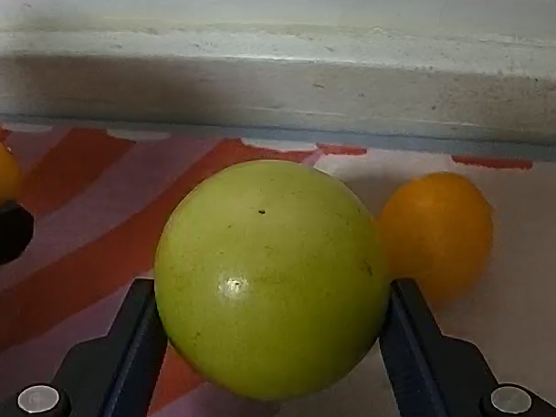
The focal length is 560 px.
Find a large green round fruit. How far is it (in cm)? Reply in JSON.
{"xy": [272, 280], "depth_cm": 9.6}
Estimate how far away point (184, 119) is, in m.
0.20
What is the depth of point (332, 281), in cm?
9.8
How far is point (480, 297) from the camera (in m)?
0.15
